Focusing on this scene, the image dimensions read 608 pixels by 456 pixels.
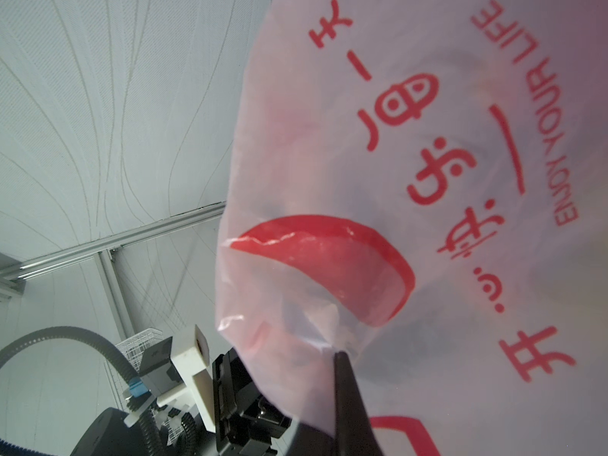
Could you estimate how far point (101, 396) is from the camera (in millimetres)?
665

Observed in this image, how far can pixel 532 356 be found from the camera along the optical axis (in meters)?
0.094

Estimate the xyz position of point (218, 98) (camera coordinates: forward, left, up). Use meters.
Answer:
(0.537, 0.168, 0.245)

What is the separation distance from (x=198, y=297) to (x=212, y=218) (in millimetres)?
244

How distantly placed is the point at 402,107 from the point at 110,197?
2.380ft

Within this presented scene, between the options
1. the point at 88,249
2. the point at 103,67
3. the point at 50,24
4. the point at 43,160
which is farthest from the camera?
the point at 88,249

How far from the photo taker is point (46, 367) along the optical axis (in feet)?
2.153

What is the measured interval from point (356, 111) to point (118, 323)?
851mm

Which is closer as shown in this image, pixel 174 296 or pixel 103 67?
pixel 103 67

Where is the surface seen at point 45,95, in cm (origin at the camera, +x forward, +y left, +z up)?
(39.3, 35.5, 17.3)

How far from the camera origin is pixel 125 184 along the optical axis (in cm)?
62.0

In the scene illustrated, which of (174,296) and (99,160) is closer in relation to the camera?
(99,160)

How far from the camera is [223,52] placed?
45.7 cm

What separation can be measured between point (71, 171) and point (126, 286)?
1.163 ft

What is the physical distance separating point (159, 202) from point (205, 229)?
17.3 cm

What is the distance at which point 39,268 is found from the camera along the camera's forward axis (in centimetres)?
71.0

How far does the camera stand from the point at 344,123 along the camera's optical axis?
8.8 centimetres

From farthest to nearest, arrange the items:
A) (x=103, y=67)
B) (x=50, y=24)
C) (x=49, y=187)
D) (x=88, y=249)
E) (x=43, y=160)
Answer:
1. (x=88, y=249)
2. (x=49, y=187)
3. (x=43, y=160)
4. (x=103, y=67)
5. (x=50, y=24)

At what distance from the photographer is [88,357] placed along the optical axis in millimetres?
686

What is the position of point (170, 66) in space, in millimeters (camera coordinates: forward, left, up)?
(436, 213, 245)

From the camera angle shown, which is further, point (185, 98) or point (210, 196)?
point (210, 196)

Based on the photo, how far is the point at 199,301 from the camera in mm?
803

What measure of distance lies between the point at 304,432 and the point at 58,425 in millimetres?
856
